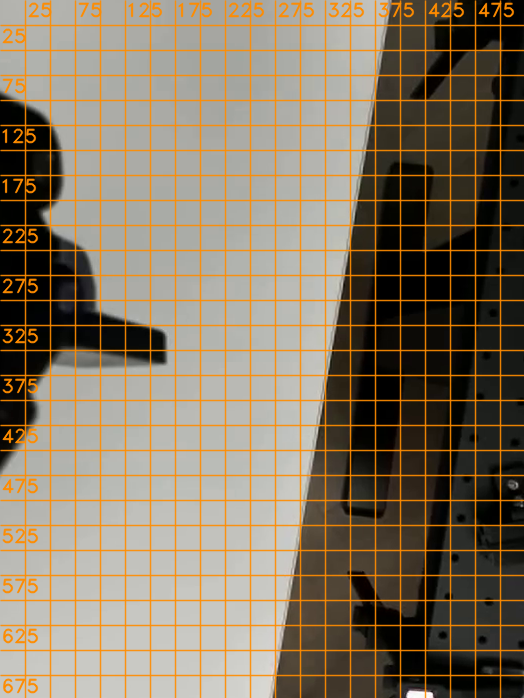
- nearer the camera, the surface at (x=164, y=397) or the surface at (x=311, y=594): The surface at (x=164, y=397).
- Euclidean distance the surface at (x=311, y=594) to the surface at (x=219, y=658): 90.0 centimetres.
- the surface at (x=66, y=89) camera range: 55.5 centimetres.
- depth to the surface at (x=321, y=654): 141.8 centimetres.
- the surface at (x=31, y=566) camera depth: 55.8 centimetres.
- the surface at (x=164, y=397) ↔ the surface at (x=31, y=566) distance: 17.3 centimetres.
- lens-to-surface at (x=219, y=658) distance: 56.0 centimetres.
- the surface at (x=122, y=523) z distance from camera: 55.8 centimetres.
